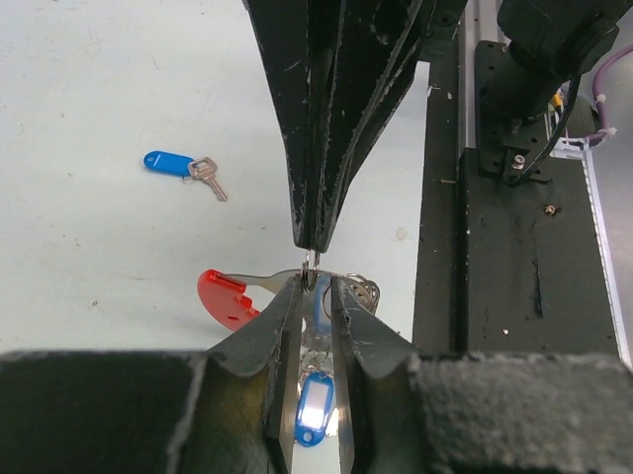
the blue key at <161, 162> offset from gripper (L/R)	14 cm left
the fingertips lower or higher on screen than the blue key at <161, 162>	lower
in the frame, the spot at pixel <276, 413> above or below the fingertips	below
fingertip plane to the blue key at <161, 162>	20 cm
